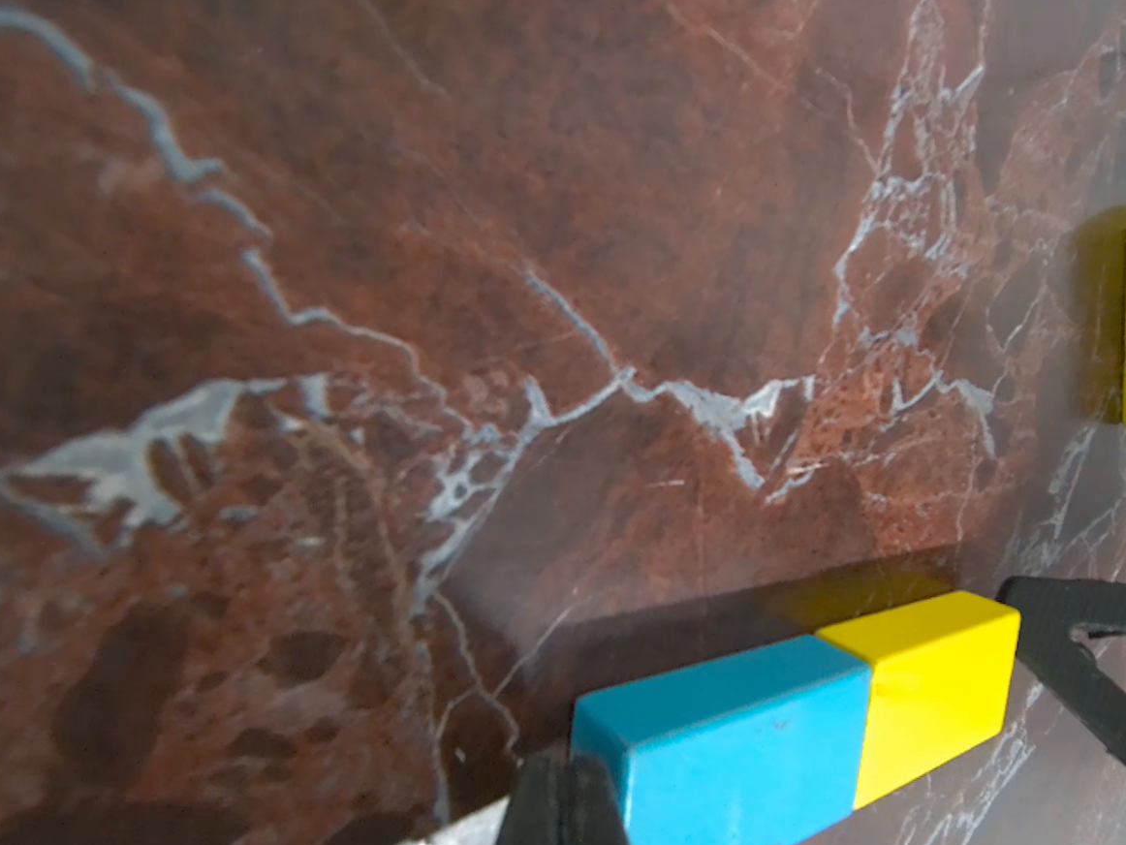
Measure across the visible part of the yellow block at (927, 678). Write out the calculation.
Real size ≈ 3.4 cm
Edge pixels: (908, 605), (949, 759)
Size in pixels = sqrt((949 - 908)^2 + (759 - 605)^2) = 159 px
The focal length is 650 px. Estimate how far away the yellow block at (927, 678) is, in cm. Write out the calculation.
Distance = focal length * real size / size in pixels = 650 * 3.4 / 159 = 13.9 cm
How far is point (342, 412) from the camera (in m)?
0.078
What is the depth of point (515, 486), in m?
0.093
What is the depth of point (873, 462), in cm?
13.9
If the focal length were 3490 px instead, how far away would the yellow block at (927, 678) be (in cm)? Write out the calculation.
Distance = focal length * real size / size in pixels = 3490 * 3.4 / 159 = 74.6 cm
